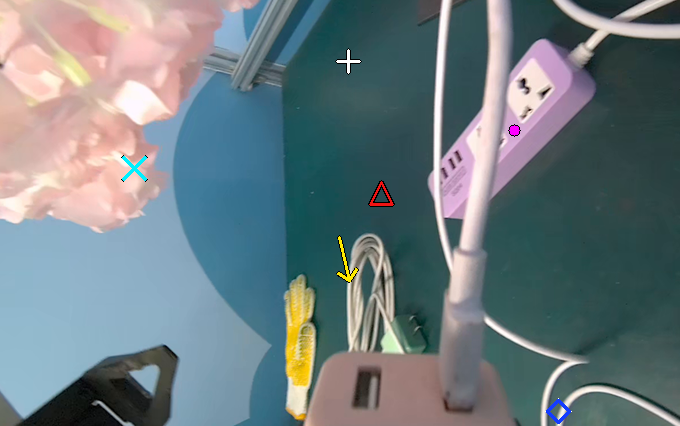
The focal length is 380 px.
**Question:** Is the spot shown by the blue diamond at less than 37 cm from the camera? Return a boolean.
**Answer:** true

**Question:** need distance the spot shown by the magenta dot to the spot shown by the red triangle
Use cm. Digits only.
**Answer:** 23.0

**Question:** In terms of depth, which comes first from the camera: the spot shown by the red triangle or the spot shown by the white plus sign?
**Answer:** spot shown by the red triangle

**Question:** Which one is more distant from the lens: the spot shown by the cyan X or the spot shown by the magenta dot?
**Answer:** spot shown by the magenta dot

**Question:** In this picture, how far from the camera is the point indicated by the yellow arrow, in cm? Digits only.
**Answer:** 46.0

